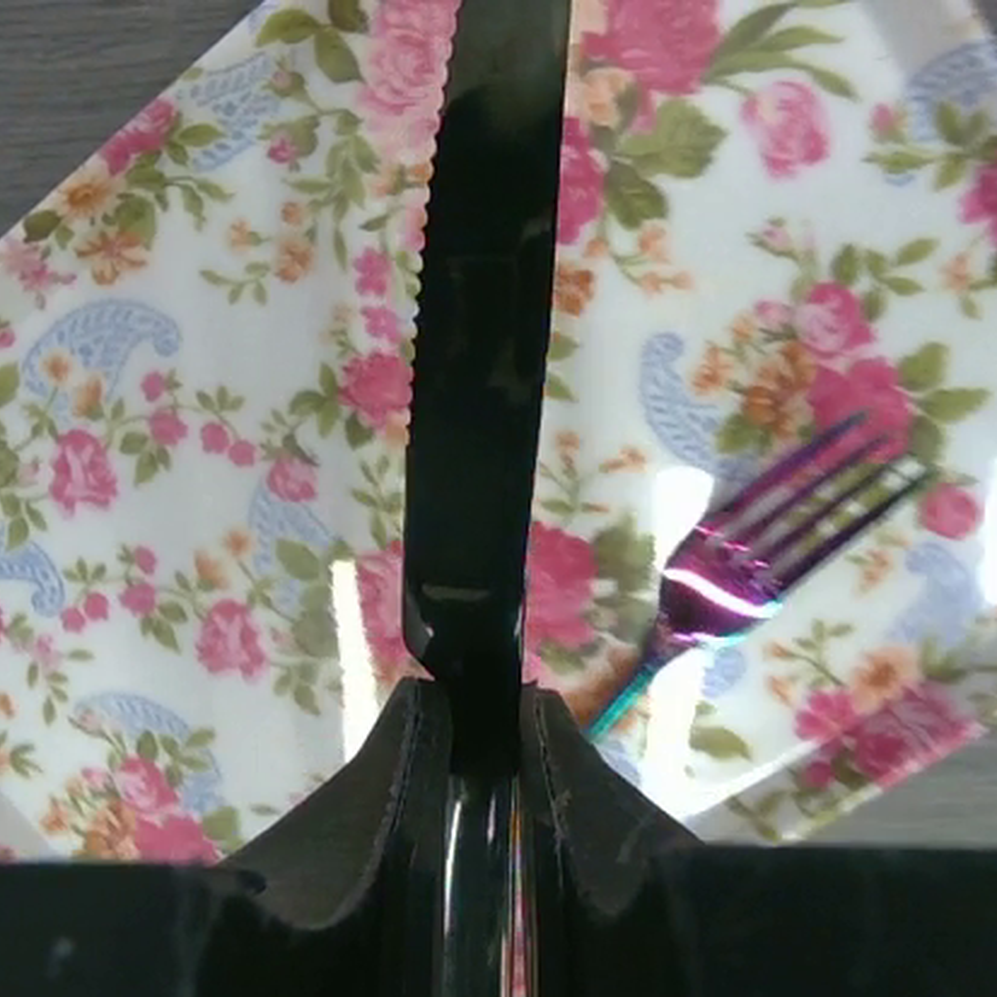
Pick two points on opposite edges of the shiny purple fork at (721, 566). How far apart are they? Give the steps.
Physical span ≈ 2.8 cm
Endpoints: (690, 531), (769, 620)
Span in pixels = √((769 - 690)² + (620 - 531)²) = 119 px
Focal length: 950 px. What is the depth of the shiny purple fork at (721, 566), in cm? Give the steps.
Depth = focal length · physical span / span in pixels = 950 · 2.8 / 119 = 22.4 cm
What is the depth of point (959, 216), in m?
0.198
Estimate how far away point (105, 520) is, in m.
0.230
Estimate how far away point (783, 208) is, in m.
0.200
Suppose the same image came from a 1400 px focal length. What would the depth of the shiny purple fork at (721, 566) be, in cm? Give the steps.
Depth = focal length · physical span / span in pixels = 1400 · 2.8 / 119 = 32.9 cm
